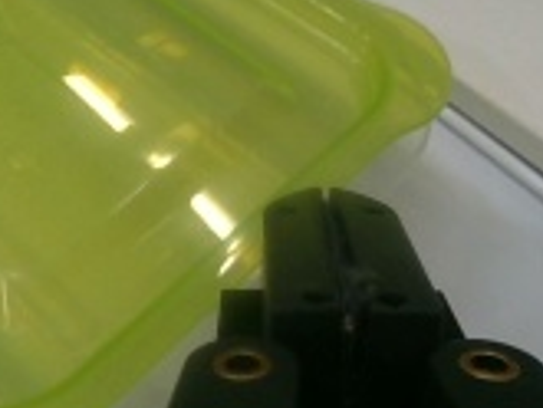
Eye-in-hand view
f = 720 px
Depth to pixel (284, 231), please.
97 mm.
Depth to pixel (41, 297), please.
155 mm.
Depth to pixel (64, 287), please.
157 mm.
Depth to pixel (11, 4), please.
202 mm.
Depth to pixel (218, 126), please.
185 mm.
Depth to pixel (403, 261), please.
89 mm.
